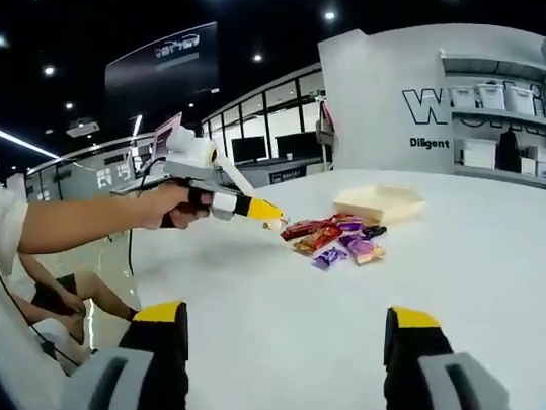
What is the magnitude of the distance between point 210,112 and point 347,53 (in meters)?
3.890

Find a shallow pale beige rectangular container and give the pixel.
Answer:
(380, 202)

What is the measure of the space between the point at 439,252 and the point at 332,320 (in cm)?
18.9

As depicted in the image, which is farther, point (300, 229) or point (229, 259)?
point (300, 229)

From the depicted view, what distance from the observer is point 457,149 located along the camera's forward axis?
5.295 feet

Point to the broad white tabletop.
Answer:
(474, 279)

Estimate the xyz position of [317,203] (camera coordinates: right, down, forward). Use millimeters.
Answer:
(116, -3, 549)

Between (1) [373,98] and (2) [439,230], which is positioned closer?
(2) [439,230]

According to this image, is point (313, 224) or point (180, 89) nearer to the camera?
point (313, 224)

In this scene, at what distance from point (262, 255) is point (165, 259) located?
0.174m

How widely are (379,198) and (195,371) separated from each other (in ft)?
1.657

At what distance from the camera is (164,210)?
277mm

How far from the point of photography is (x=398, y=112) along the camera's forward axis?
6.874ft

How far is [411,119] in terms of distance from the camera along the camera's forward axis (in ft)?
6.595

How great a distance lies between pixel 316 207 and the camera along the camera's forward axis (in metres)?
0.518

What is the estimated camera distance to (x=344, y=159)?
9.056 feet

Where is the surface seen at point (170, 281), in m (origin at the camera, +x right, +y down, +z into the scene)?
(-0.142, 0.104, 0.256)

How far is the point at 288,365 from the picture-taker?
0.124 metres

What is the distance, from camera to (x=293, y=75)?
347.3 centimetres
